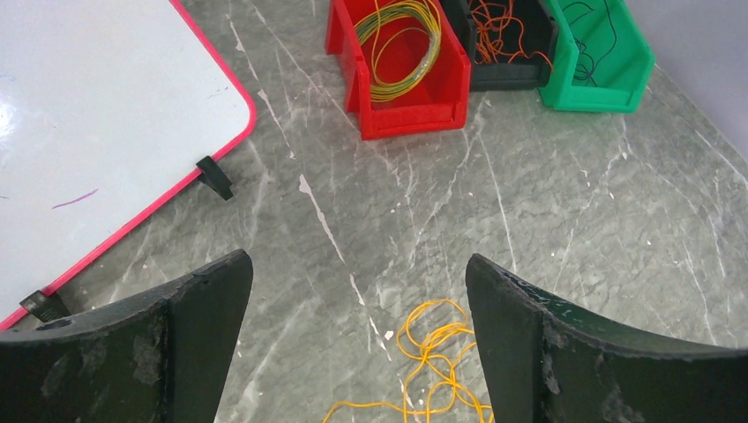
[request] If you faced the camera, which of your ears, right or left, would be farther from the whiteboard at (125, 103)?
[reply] Left.
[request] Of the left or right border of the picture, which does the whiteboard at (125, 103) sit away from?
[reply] Right.
